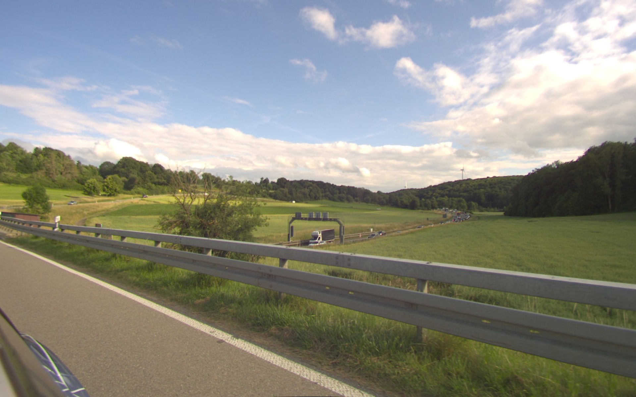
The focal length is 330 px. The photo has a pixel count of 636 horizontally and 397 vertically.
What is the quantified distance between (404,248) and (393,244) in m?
4.85

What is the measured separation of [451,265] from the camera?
124ft

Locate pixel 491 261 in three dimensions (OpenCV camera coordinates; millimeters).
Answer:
(21182, 7418, 39331)

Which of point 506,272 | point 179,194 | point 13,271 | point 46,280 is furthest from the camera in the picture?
point 506,272

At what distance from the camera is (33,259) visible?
479 inches

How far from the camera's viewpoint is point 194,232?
70.9ft

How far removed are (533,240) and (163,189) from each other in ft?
206

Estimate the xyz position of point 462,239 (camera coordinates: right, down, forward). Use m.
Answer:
(31.28, 8.54, 69.25)

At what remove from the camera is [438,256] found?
4582 cm

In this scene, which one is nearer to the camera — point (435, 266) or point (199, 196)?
point (199, 196)

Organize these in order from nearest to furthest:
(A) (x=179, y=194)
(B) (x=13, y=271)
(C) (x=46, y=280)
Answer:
(C) (x=46, y=280) → (B) (x=13, y=271) → (A) (x=179, y=194)

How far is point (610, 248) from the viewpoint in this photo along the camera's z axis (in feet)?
151

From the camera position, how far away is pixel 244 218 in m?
23.1

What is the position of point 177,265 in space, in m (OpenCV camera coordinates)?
(-8.73, 4.29, 21.26)

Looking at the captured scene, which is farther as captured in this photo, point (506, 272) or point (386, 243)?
point (386, 243)

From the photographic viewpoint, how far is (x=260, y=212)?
75.7 ft

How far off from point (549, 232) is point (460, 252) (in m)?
41.8

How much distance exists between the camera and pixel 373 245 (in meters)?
61.1

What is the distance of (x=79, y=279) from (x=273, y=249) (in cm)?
6053

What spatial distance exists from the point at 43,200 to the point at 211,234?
73046mm

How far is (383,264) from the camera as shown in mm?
39804

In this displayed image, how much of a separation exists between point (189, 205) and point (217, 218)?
2.72m

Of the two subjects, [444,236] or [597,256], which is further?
[444,236]
